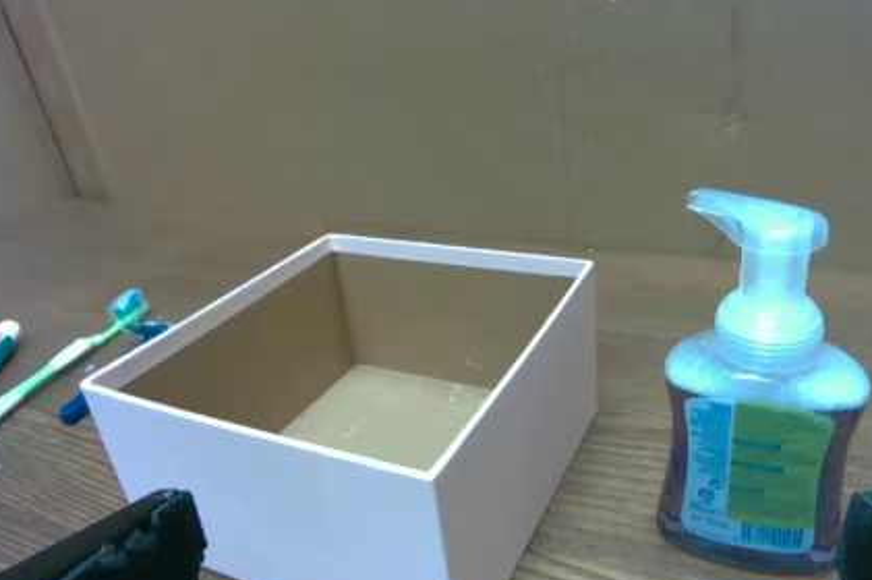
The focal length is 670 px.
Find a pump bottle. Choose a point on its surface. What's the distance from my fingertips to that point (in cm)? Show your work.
Where the fingertips would meet: at (508, 531), depth ≈ 9.5 cm
Pump bottle: at (767, 388), depth ≈ 26.8 cm
Forward = object depth - fingertip depth = 26.8 - 9.5 = 17.3 cm
Right of the fingertips ≈ 10.3 cm
Down from the fingertips ≈ 0.7 cm
Total distance = √(forward² + right² + down²) = √(17.3² + 10.3² + 0.7²) = 20.1 cm
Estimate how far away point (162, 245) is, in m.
0.764
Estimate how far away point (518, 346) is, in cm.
42.7
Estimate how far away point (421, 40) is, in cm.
64.3
